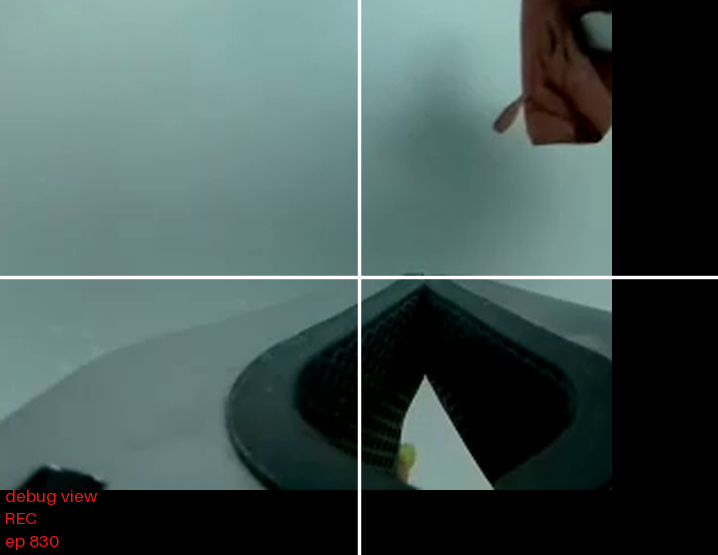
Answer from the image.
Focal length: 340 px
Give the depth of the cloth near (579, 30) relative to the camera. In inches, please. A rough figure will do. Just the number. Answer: 5
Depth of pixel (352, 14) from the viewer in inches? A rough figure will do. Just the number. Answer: 8
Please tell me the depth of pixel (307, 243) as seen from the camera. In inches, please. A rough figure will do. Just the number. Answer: 10
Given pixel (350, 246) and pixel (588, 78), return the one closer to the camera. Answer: pixel (588, 78)
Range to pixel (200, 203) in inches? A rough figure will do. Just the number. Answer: 9
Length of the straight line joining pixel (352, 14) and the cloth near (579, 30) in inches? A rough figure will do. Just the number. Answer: 6
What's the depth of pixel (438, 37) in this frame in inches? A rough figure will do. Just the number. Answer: 8
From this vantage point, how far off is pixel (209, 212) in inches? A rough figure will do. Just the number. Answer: 10
